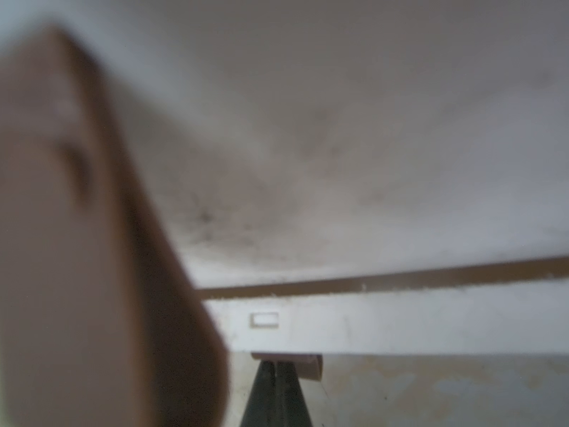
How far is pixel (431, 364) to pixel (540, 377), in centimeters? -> around 3.8 centimeters
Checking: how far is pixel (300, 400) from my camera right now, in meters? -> around 0.069 meters
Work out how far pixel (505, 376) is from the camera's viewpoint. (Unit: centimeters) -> around 10.1 centimeters
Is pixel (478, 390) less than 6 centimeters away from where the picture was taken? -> nope
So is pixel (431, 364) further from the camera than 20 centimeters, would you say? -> nope
